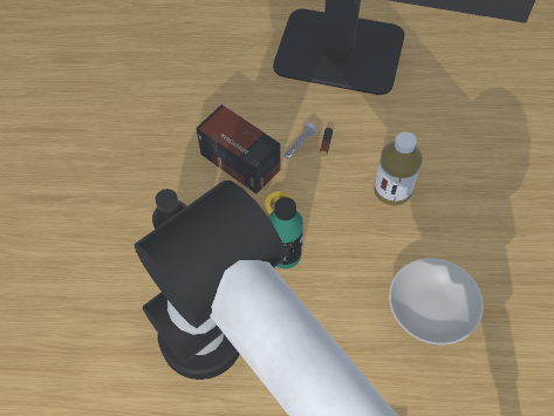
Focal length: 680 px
Taking depth into account, point (395, 96) and the bottle at (398, 170) are 9.5 in apart.
The estimated distance from the bolt at (299, 142) to the bowl at (436, 301) is 13.5 in.
Point (308, 318) has a depth from the camera of 22.7 in.
The distance between the lens and the bolt at (299, 142) is 45.2 in.
